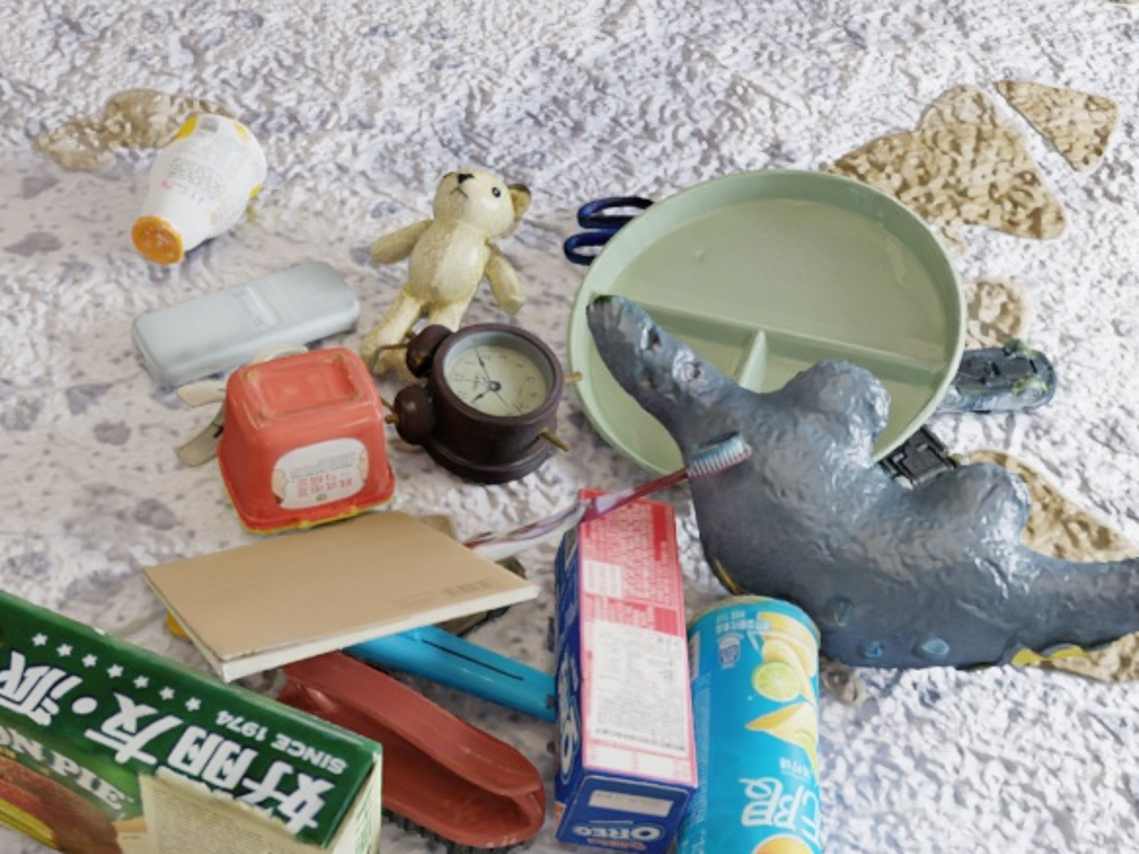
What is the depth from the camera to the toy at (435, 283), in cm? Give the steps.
Opposite edges: (524, 186), (374, 371)
True size across the view ≈ 14.6 cm
Size in the image = √((524 − 374)² + (371 − 186)²) = 238 px
Focal length ≈ 1790 px
Depth = focal length × true size ÷ size in the image = 1790 × 14.6 ÷ 238 = 109.8 cm
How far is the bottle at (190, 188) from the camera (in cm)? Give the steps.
Opposite edges: (249, 131), (139, 253)
True size across the view ≈ 10.4 cm
Size in the image = √((249 − 139)² + (253 − 131)²) = 164 px
Depth = focal length × true size ÷ size in the image = 1790 × 10.4 ÷ 164 = 113.5 cm
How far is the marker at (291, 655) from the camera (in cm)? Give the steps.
Opposite edges: (164, 614), (360, 641)
True size across the view ≈ 10.3 cm
Size in the image = √((360 − 164)² + (641 − 614)²) = 198 px
Depth = focal length × true size ÷ size in the image = 1790 × 10.3 ÷ 198 = 93.1 cm
